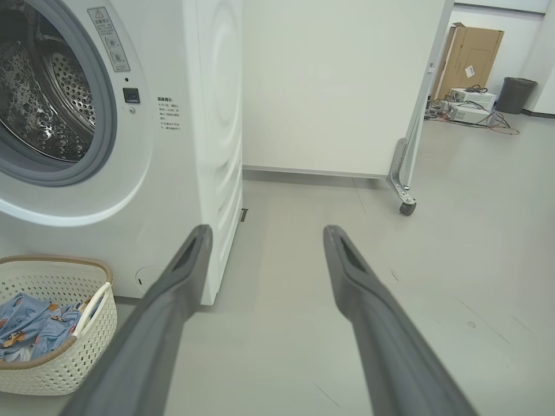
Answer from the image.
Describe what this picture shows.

A gripper's two grey fingers reach over a pale floor, with a white front-loading washing machine and a laundry basket on the left, a white board on wheels ahead, and a bin and some equipment in the far background.

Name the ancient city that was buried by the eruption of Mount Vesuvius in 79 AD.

Pompeii

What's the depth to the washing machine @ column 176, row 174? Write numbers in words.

Four hundred forty-two millimetres.

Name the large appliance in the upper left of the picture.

It is a white front-loading washing machine.

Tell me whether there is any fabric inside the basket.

Yes, there is blue patterned fabric in the basket.

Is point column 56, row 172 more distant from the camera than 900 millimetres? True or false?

False.

